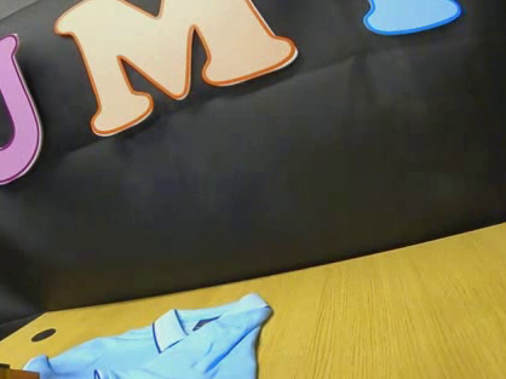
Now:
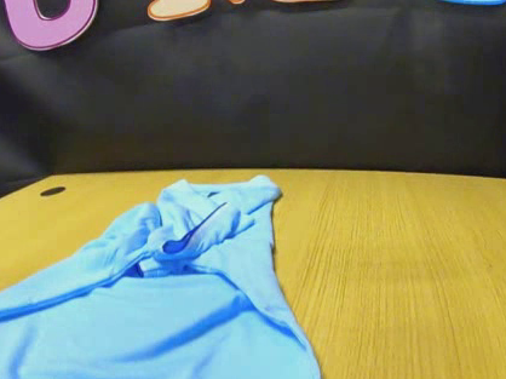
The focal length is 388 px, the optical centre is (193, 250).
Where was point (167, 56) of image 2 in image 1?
[124, 175]
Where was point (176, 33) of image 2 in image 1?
[127, 146]
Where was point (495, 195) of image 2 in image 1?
[505, 245]
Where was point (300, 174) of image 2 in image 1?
[294, 279]
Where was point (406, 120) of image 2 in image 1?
[391, 187]
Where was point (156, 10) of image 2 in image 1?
[100, 124]
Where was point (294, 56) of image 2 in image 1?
[254, 145]
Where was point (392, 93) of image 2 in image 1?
[369, 161]
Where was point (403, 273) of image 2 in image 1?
out of view
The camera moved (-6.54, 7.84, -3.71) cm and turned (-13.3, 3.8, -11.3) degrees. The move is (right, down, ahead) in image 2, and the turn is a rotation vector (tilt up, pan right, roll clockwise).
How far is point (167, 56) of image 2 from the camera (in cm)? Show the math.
Same point in image 1: (124, 175)
Lens distortion: too large to triangulate
Depth: about 62.8 cm
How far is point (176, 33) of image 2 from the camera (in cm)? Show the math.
Same point in image 1: (127, 146)
Lens distortion: too large to triangulate
Depth: about 59.8 cm
